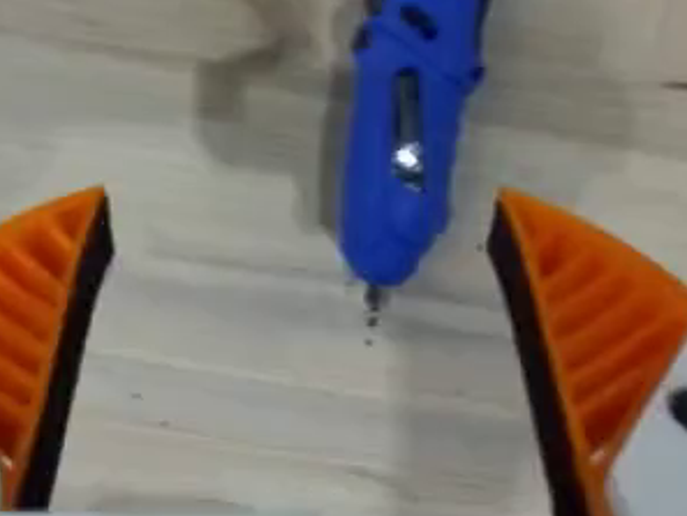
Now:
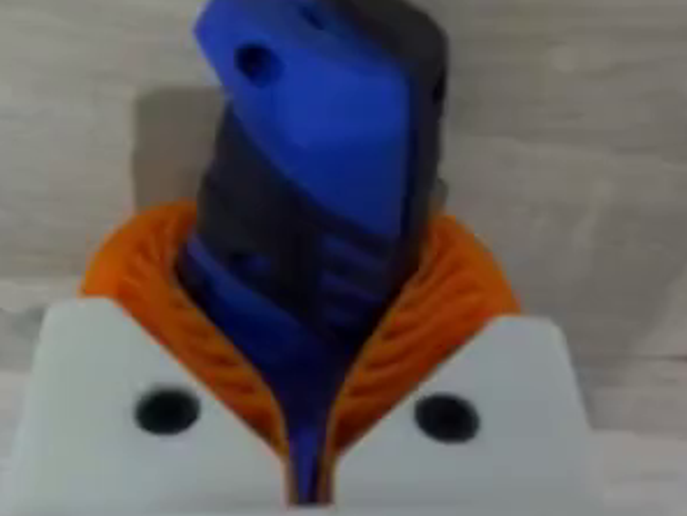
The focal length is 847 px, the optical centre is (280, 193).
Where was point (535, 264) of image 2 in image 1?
[568, 6]
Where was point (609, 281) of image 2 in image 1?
[611, 19]
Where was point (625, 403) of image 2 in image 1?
[632, 120]
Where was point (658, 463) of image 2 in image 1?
[659, 176]
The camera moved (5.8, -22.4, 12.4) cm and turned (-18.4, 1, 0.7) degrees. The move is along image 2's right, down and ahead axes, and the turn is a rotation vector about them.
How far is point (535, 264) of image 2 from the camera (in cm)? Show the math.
Match in image 1: (568, 6)
Lens distortion: small
Without the rotation = (568, 6) rotated by (18.4, -1, -0.7) degrees = (585, -315)
Parallax in y = -315 - 264 = -579 px
Pixels from centre = -315 - 193 = -508 px
Depth = (focal length × move down - pixels from centre × move ahead) / parallax = (847 × (-22.4) - (-508) × 12.4) / (-579) = (-18972.8 - (-6299.2)) / (-579) = -12673.6 / (-579) = 21.9 cm
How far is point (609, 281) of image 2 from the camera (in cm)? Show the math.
Match in image 1: (611, 19)
Lens distortion: small
Without the rotation = (611, 19) rotated by (18.4, -1, -0.7) degrees = (632, -298)
Parallax in y = -298 - 281 = -579 px
Pixels from centre = -298 - 193 = -491 px
Depth = (focal length × move down - pixels from centre × move ahead) / parallax = (847 × (-22.4) - (-491) × 12.4) / (-579) = (-18972.8 - (-6088.4)) / (-579) = -12884.4 / (-579) = 22.3 cm
